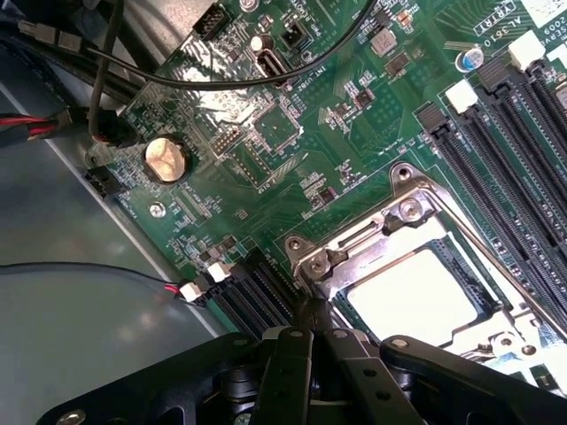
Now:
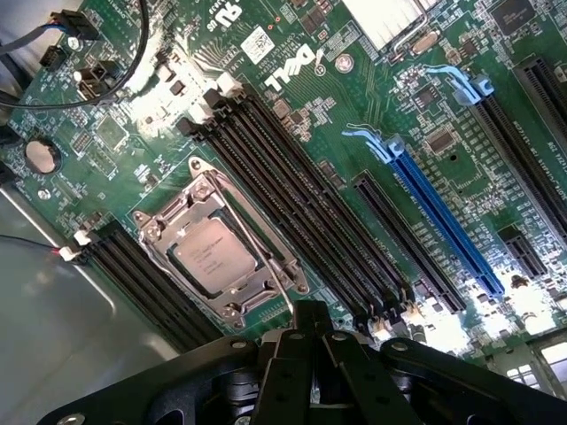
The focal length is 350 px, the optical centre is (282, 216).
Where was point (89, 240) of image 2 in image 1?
[227, 275]
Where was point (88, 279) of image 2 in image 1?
[205, 326]
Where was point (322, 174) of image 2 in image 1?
out of view
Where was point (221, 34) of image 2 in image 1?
out of view
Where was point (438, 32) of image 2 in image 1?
out of view
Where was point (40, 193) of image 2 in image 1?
[152, 209]
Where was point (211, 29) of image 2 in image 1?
out of view
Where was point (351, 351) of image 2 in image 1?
on the gripper
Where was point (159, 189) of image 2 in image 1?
[333, 208]
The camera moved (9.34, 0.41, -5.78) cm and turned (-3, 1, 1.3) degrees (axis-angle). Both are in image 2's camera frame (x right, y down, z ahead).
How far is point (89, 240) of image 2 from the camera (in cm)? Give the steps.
In image 1: (227, 275)
Lens distortion: small
Corrected for the turn = (227, 275) rotated by (3, -1, -1.3) degrees = (222, 258)
Parallax in x = 222 - 89 = 133 px
Pixels from centre = 222 - 282 = -60 px
Depth = (focal length * move right - pixels from centre * move ahead) / parallax = (350 * 9.34 - (-60) * (-5.78)) / 133 = (3269 - 346.8) / 133 = 2922.2 / 133 = 22.0 cm
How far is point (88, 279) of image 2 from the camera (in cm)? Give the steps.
In image 1: (205, 326)
Lens distortion: small
Corrected for the turn = (205, 326) rotated by (3, -1, -1.3) degrees = (202, 308)
Parallax in x = 202 - 88 = 114 px
Pixels from centre = 202 - 282 = -80 px
Depth = (focal length * move right - pixels from centre * move ahead) / parallax = (350 * 9.34 - (-80) * (-5.78)) / 114 = (3269 - 462.4) / 114 = 2806.6 / 114 = 24.6 cm
